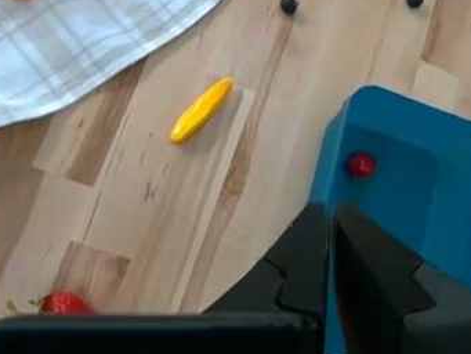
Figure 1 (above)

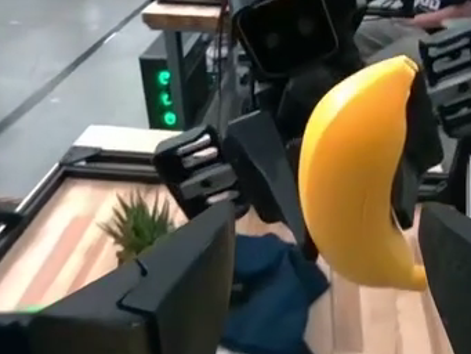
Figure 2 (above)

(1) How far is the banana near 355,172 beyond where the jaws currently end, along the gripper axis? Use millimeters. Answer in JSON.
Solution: {"estimate_mm": 33}
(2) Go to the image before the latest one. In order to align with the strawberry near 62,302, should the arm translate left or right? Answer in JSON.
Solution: {"estimate": "left"}
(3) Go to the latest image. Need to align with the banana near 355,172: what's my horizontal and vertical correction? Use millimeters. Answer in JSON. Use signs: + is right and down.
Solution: {"right_mm": 9, "down_mm": 0}
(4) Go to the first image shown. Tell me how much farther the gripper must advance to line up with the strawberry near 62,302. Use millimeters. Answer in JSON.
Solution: {"estimate_mm": 150}
